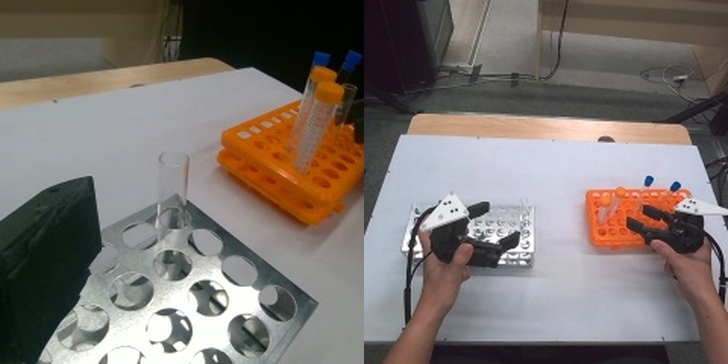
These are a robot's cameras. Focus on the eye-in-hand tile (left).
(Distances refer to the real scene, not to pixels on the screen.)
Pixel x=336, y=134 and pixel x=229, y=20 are 48.3 inches apart.
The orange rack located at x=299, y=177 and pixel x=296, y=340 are 5.2 inches apart.
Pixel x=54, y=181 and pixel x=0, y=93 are 8.3 inches apart.
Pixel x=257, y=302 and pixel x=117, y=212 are 6.4 inches apart.
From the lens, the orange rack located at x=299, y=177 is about 11.0 inches away.
